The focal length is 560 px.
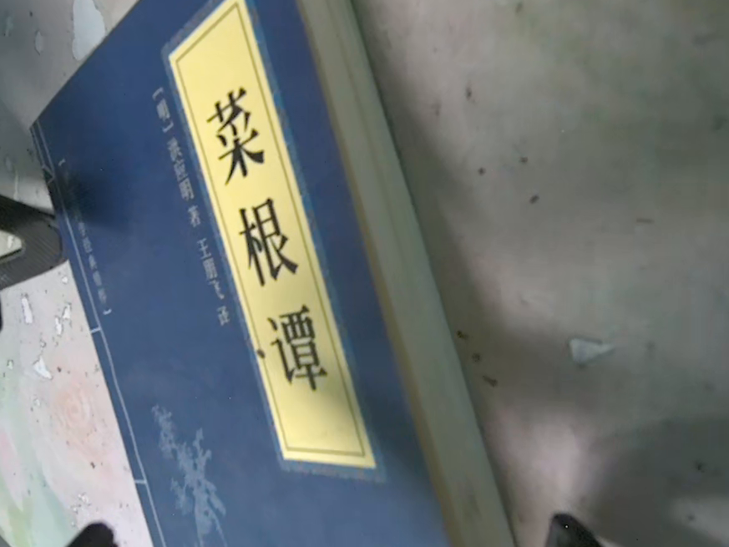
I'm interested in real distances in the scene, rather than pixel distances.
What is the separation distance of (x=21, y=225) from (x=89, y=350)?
0.187 feet

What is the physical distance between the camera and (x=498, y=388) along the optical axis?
11.2cm

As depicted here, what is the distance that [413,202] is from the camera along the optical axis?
11.2cm

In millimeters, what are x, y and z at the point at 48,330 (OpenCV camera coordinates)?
(-131, 22, 225)

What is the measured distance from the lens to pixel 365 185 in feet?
0.332

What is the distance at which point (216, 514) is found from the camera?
5.99 inches

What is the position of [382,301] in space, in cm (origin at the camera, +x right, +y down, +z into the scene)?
(0.3, 0.4, 10.1)

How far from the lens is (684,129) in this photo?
84mm

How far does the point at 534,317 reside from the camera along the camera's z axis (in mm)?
104

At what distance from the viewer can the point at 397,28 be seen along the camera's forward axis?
0.105m

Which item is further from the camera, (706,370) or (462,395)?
(462,395)

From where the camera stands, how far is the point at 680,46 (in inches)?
3.23

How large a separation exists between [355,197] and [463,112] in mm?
25

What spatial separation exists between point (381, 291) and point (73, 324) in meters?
0.158

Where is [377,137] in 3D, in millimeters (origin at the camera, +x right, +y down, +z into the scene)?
(2, -24, 107)

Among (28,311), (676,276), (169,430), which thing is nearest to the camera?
(676,276)

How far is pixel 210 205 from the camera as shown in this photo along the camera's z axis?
0.407ft

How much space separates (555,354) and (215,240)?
0.073m

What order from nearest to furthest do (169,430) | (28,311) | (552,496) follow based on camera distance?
(552,496) < (169,430) < (28,311)

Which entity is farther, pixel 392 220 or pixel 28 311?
pixel 28 311

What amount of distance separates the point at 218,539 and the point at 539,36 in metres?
0.137

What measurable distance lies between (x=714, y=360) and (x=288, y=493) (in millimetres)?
86
